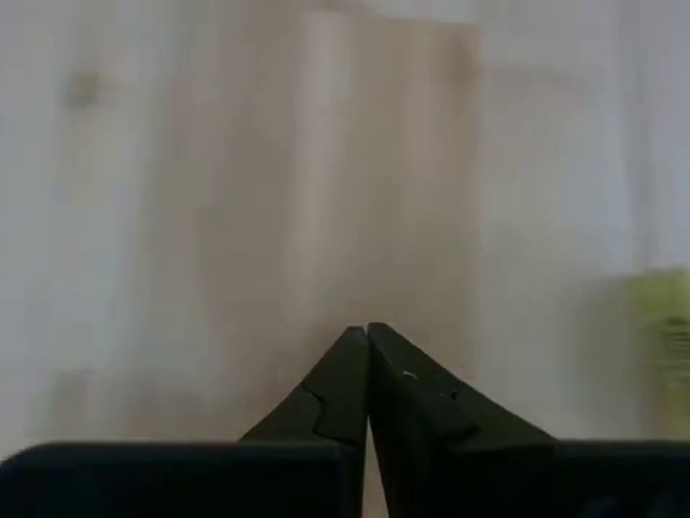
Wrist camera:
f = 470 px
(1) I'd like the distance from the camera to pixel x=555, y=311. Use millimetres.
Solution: 121 millimetres
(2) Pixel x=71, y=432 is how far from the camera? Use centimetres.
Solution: 10.6 centimetres
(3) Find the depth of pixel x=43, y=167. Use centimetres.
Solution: 11.6 centimetres
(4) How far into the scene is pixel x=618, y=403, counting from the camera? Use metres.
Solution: 0.118 metres
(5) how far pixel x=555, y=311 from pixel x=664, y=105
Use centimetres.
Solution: 6.9 centimetres
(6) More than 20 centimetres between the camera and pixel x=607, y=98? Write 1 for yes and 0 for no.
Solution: 0
